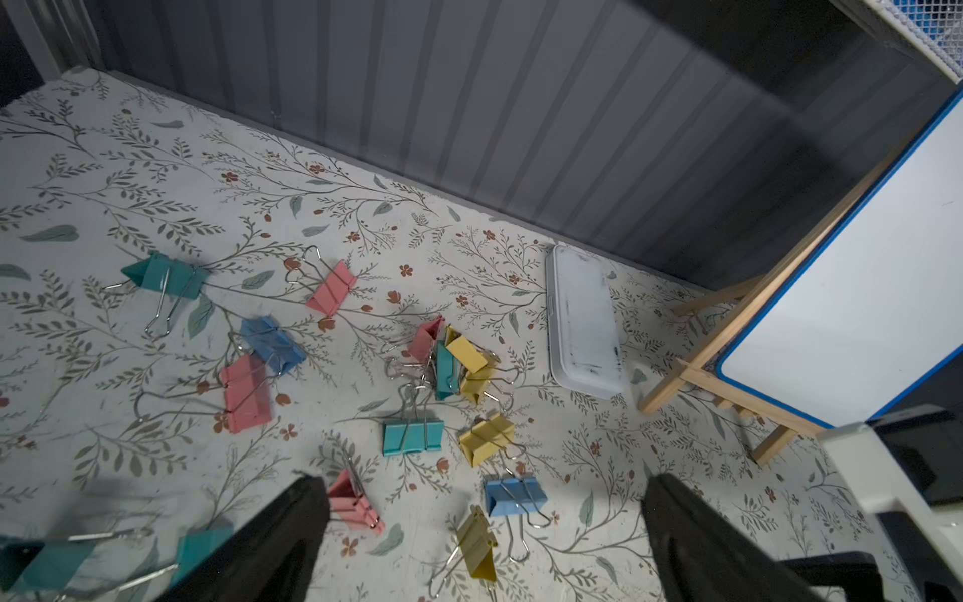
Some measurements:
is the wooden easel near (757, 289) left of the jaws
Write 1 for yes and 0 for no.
0
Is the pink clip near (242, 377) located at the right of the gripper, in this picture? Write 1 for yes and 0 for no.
0
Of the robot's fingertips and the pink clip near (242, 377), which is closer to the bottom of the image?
the robot's fingertips
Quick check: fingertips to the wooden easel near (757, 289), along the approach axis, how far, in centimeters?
about 25.2 cm
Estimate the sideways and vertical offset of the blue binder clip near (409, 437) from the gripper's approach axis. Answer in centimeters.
6.2 cm to the left, then 14.3 cm down
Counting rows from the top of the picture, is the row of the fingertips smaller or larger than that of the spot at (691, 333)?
larger
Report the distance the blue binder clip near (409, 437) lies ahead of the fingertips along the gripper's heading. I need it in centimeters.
about 14.8 cm
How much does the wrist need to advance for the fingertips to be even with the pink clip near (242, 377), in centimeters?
about 14.6 cm
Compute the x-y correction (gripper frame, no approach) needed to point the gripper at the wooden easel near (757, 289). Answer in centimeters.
28.5 cm to the right, then 6.0 cm down
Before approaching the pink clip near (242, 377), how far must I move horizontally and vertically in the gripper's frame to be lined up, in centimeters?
18.5 cm to the left, then 8.0 cm down
